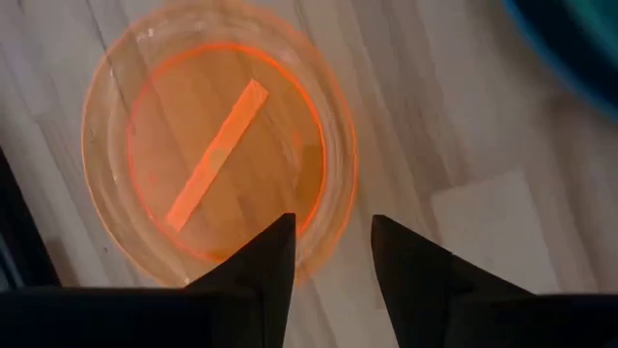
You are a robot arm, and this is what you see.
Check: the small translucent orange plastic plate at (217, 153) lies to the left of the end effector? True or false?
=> true
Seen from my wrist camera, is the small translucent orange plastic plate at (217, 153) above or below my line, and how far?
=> up 0.9 cm
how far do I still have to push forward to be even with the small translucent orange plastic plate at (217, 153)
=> 7.0 cm
